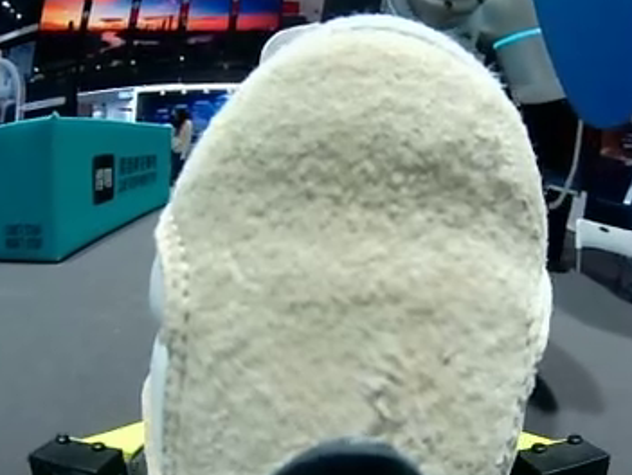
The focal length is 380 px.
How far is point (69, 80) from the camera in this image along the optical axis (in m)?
4.69

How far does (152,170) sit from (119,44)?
580.9 centimetres

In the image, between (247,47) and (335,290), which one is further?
(247,47)

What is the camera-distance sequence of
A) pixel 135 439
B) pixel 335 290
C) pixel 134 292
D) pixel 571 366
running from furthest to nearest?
pixel 134 292 → pixel 571 366 → pixel 135 439 → pixel 335 290

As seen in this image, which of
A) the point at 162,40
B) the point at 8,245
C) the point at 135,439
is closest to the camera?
the point at 135,439

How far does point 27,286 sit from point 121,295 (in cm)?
9.7

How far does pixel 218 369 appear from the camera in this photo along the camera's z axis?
0.05 m

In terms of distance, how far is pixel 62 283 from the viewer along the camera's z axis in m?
0.26

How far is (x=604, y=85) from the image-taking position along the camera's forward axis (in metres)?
0.14

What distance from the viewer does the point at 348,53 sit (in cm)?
5.4

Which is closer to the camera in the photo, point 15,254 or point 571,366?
point 571,366

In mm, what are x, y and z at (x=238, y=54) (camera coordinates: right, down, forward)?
(-1165, -2760, 5177)

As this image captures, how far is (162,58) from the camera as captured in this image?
4.95m

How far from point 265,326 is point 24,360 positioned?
0.633 feet

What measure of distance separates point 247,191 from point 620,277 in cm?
223.4

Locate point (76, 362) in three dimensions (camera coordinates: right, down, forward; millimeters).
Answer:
(-127, 60, 163)

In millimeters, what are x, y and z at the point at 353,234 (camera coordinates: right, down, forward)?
(5, 0, 52)

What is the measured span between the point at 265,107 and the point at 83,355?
0.18 metres

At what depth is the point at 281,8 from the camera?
5.09 metres

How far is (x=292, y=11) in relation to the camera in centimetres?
513.6

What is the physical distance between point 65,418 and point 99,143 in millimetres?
339

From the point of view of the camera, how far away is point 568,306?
292 millimetres

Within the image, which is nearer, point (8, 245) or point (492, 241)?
point (492, 241)
